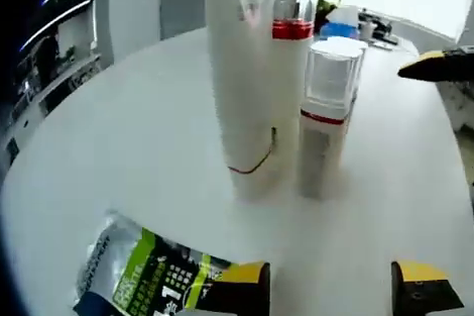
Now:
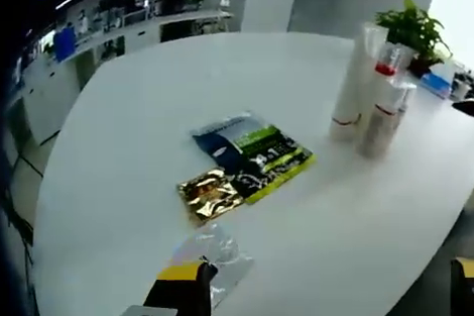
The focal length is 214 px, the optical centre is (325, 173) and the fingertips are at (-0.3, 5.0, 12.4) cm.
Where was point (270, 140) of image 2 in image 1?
[156, 268]
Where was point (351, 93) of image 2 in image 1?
[239, 105]
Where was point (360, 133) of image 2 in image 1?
[289, 164]
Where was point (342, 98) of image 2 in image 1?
[227, 123]
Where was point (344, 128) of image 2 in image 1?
[255, 175]
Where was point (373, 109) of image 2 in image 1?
[300, 118]
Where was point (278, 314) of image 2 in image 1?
out of view
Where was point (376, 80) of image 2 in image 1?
[283, 54]
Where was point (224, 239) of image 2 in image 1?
out of view
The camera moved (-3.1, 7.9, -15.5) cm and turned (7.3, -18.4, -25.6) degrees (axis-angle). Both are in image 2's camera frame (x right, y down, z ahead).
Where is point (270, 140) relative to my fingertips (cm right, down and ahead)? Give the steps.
Match in image 1: (156, 268)
Lens distortion: large, but it has little effect on this depth
Without the rotation = (156, 268) rotated by (-7.3, 18.4, 25.6) degrees = (218, 222)
Disparity in y = 222 - 140 = 82 px
Pixels from centre = 222 - 173 = 49 px
Depth = (focal length * move down - pixels from centre * move ahead) / disparity = (214 * 7.9 - 49 * (-15.5)) / 82 = (1690.6 - (-759.5)) / 82 = 2450.1 / 82 = 29.9 cm
Right of the camera: about -7.9 cm
Down from the camera: about -4.7 cm
From the fingertips = (right, down, depth) - fingertips = (-7.9, -4.7, 29.9) - (-0.3, 5.0, 12.4) = (-7.6, -9.7, 17.5) cm
Would the fingertips close on that exact spot? no
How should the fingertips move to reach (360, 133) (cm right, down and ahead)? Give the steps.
Match in image 1: (289, 164)
Lens distortion: small
Without the rotation = (289, 164) rotated by (-7.3, 18.4, 25.6) degrees = (357, 191)
Disparity in y = 191 - 133 = 58 px
Pixels from centre = 191 - 173 = 18 px
Depth = (focal length * move down - pixels from centre * move ahead) / disparity = (214 * 7.9 - 18 * (-15.5)) / 58 = (1690.6 - (-279)) / 58 = 1969.6 / 58 = 34.0 cm
Right of the camera: about 5.8 cm
Down from the camera: about -6.4 cm
From the fingertips = (right, down, depth) - fingertips = (5.8, -6.4, 34.0) - (-0.3, 5.0, 12.4) = (6.1, -11.4, 21.6) cm
Would the fingertips close on that exact spot? no
